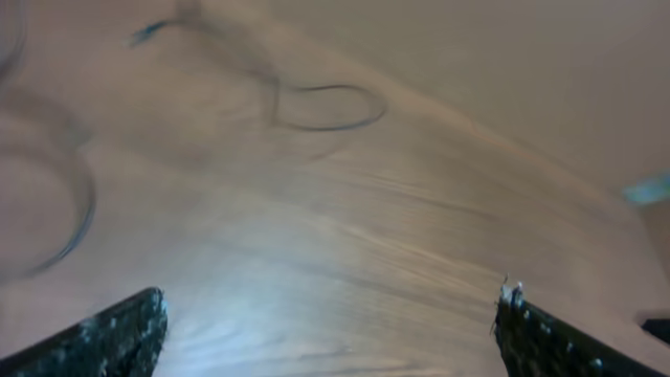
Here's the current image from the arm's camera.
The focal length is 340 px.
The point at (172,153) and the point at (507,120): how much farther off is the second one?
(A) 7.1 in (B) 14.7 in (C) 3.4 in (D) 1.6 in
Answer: B
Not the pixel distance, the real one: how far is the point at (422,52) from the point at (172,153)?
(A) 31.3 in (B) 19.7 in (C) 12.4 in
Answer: B
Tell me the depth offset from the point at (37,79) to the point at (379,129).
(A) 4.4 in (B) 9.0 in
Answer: B
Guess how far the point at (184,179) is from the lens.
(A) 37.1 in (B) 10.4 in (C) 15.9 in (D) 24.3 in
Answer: C
